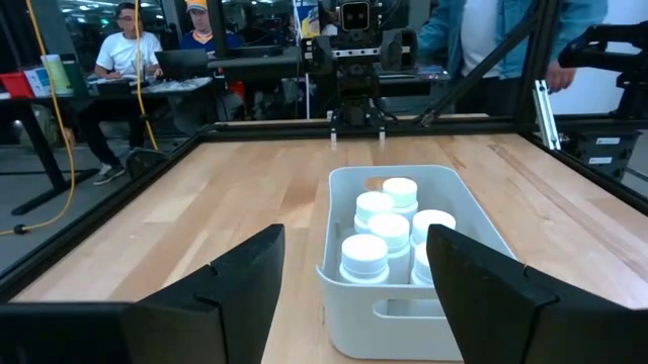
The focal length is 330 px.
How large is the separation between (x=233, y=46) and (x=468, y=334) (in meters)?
1.23

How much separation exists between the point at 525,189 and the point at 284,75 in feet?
2.60

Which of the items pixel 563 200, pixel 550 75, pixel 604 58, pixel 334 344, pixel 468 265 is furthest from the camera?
pixel 550 75

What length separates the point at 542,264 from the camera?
0.33m

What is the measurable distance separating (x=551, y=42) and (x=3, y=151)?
5.20 m

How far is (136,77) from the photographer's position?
2.23 meters

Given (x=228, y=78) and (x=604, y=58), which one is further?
(x=228, y=78)

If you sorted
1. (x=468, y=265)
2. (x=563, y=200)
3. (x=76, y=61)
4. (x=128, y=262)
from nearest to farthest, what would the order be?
(x=468, y=265), (x=128, y=262), (x=563, y=200), (x=76, y=61)

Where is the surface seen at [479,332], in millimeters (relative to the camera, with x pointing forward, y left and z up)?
(85, -40, -38)

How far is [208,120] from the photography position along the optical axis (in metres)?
2.38

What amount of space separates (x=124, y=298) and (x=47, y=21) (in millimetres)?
3853

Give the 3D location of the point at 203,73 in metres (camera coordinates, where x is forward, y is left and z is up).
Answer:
(2.220, 0.844, 0.764)

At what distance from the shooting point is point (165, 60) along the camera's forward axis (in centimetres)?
220.7

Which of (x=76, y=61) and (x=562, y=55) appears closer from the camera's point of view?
(x=562, y=55)

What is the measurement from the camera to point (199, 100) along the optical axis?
91.13 inches

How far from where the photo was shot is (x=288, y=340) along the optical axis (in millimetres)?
266

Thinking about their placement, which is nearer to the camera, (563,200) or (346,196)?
(346,196)

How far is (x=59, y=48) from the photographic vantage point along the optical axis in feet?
9.90

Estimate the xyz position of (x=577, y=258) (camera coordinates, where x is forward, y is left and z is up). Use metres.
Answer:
(0.338, -0.262, -0.076)

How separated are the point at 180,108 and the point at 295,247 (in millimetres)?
2351

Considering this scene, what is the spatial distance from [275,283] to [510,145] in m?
0.69

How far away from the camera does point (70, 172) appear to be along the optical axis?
9.763 feet

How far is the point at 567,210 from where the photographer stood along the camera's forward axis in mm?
424
